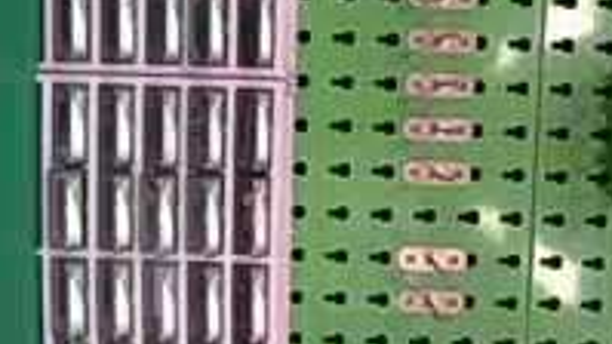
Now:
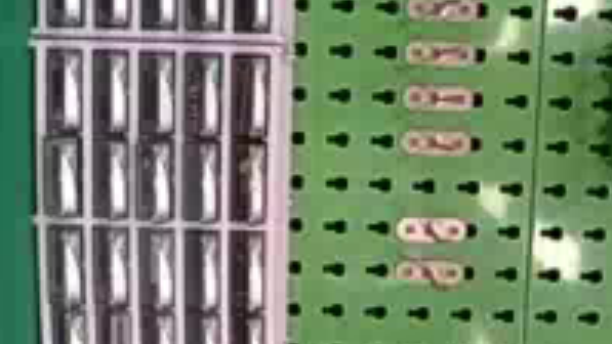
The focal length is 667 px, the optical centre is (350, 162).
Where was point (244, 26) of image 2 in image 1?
[248, 61]
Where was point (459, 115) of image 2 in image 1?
[459, 145]
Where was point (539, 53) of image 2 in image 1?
[538, 84]
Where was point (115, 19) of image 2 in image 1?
[121, 55]
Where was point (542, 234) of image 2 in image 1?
[542, 263]
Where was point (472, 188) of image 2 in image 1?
[472, 218]
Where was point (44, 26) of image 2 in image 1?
[51, 60]
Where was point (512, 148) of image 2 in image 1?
[511, 178]
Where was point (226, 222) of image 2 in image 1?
[229, 255]
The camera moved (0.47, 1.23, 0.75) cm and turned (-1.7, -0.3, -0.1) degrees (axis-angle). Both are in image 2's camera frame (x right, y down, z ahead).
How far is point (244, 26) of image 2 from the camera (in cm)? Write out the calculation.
In image 1: (248, 61)
Lens distortion: small
Without the rotation = (248, 61) rotated by (1.7, 0.3, 0.1) degrees = (251, 41)
Disparity in y = 41 − 26 = 15 px
Pixels from centre = 41 − 162 = -121 px
Depth = (focal length × move down − pixels from centre × move ahead) / disparity = (667 × 1.23 − (-121) × 0.75) / 15 = (820.41 − (-90.75)) / 15 = 911.16 / 15 = 60.7 cm
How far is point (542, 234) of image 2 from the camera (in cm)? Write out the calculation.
In image 1: (542, 263)
Lens distortion: small
Without the rotation = (542, 263) rotated by (1.7, 0.3, 0.1) degrees = (545, 243)
Disparity in y = 243 − 234 = 9 px, too small to triangulate
Depth by eye ≈ 77.1 cm
